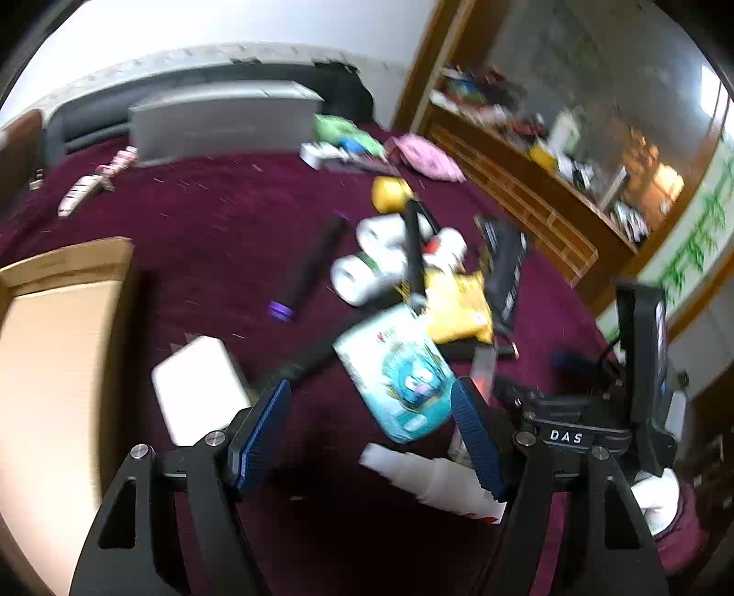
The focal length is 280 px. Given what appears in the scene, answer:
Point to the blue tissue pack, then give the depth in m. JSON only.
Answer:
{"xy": [404, 376], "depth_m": 0.169}

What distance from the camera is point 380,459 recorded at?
0.139 meters

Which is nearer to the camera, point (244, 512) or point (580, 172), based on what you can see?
point (244, 512)

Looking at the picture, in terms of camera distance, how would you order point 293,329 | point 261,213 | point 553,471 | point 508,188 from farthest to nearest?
point 508,188 → point 261,213 → point 293,329 → point 553,471

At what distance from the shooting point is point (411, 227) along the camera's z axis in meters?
0.249

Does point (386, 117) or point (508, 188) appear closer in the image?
point (508, 188)

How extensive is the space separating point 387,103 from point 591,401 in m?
1.917

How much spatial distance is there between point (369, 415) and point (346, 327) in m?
0.064

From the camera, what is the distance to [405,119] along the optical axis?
4.532 feet

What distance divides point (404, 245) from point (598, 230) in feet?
2.780

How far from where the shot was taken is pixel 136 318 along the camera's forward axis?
0.160 m

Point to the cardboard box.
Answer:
[55, 367]

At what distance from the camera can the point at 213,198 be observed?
0.272 m

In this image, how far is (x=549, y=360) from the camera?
0.252 meters

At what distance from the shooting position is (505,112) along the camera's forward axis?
89.0 cm

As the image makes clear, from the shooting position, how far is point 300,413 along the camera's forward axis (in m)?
0.161

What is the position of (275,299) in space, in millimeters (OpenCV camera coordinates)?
(-72, -8, 211)

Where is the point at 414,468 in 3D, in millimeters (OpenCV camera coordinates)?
(25, 87, 135)

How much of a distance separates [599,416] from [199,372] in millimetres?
234
